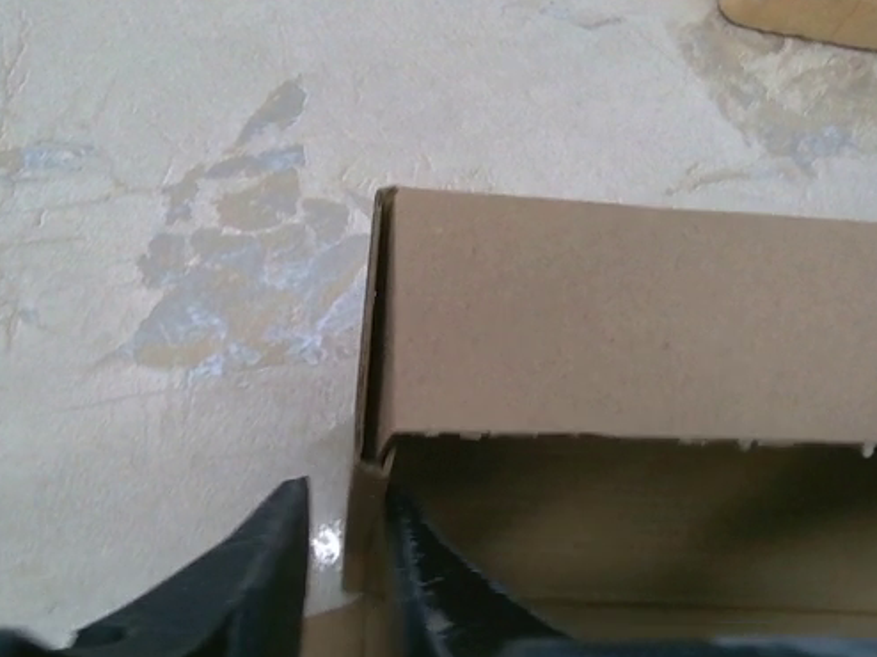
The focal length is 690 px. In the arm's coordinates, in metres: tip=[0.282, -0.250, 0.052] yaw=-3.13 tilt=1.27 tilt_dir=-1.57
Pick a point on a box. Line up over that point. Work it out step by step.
Box: at (664, 418)
Where the gripper would land: (347, 501)
Gap right in the image: about 0.044 m
Gap up in the image: about -0.004 m
Image right, in the arm's axes = (cos(yaw), sin(yaw)) = (cos(-3.13), sin(-3.13)) = (-1.000, -0.012)
Image up, in the arm's axes = (-sin(yaw), cos(yaw)) = (0.012, -1.000)
Move = gap right * image right + gap up * image up = 0.044 * (-1.000, -0.012) + (-0.004) * (0.012, -1.000) = (-0.044, 0.003) m
Target = tip + move = (0.282, -0.250) + (-0.044, 0.003) = (0.238, -0.247) m
Length of the move = sqrt((-0.044)^2 + 0.003^2) = 0.044 m
Already lined up (within 0.02 m)? 0.044 >= 0.02, so no
